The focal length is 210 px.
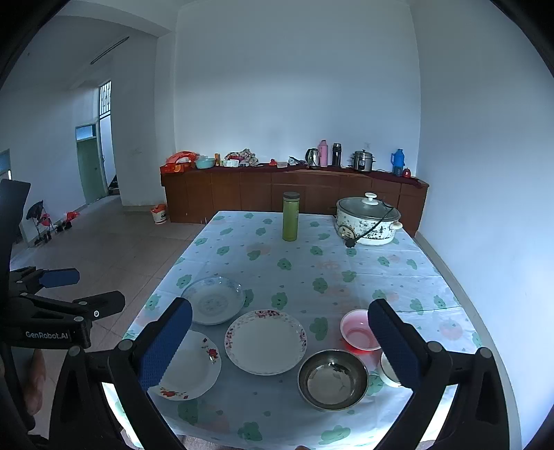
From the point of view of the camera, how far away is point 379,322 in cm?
10.0

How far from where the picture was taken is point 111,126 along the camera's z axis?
270.0 centimetres

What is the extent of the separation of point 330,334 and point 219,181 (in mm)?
2505

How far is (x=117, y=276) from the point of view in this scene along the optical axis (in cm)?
179.6

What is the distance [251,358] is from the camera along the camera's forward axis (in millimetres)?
396

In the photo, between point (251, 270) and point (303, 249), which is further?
point (303, 249)

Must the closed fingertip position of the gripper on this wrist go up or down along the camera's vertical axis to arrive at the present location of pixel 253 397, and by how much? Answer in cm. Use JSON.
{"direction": "down", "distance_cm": 26.1}

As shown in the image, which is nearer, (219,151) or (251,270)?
(251,270)

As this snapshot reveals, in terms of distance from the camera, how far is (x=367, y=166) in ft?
7.534

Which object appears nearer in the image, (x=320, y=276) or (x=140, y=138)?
(x=320, y=276)

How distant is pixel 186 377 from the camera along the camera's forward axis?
333 mm

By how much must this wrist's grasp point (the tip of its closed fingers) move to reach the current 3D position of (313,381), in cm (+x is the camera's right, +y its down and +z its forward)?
(6.1, 22.4, 19.2)

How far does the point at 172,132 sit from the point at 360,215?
10.317 feet

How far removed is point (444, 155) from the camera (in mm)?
1756

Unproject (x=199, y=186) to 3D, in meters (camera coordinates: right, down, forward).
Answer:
(-1.065, -0.702, 2.646)

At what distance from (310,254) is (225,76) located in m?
2.903

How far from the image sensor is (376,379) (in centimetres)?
33.4

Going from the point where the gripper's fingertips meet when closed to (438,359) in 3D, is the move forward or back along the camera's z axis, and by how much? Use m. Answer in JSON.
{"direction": "back", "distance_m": 0.074}

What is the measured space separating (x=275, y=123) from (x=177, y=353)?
2.790m

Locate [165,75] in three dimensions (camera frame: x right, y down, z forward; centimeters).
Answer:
(-176.6, -252.5, 222.0)

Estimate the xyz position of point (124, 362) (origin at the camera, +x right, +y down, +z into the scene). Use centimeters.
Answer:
(-6.0, 4.8, 5.5)

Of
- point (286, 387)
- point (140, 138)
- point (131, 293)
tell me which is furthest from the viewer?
point (140, 138)

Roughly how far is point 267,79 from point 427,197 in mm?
2610

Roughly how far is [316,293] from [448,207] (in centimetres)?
218.5

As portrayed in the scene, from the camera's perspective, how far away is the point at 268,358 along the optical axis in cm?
39.9

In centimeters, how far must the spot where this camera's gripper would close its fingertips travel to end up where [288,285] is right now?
49.3

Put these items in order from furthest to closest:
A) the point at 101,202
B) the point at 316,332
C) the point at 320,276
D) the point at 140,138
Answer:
1. the point at 101,202
2. the point at 140,138
3. the point at 320,276
4. the point at 316,332
